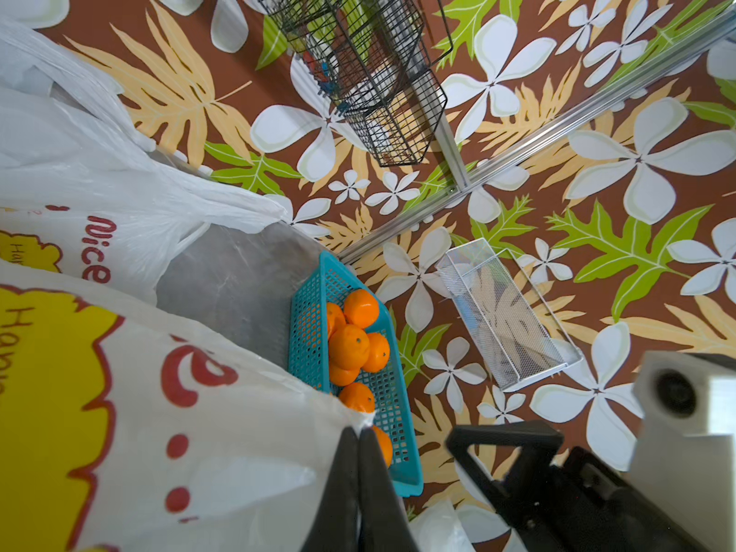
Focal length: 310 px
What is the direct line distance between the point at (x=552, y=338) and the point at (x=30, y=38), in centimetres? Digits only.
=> 87
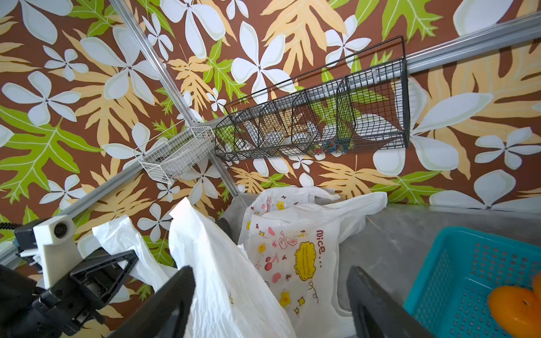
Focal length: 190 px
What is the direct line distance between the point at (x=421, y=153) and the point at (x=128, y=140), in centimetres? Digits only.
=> 96
